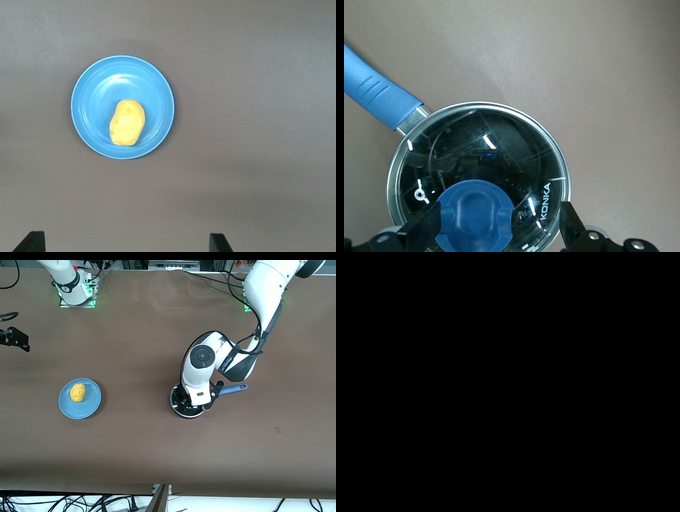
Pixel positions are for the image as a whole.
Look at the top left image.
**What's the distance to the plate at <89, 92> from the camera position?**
It's roughly 20.9 in from the lens.

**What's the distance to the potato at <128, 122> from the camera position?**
It's roughly 19.9 in from the lens.

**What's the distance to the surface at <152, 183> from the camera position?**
It's roughly 22.6 in from the lens.

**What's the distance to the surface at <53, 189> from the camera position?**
It's roughly 22.3 in from the lens.

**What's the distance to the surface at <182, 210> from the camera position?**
It's roughly 23.0 in from the lens.

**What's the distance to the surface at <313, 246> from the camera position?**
It's roughly 23.9 in from the lens.

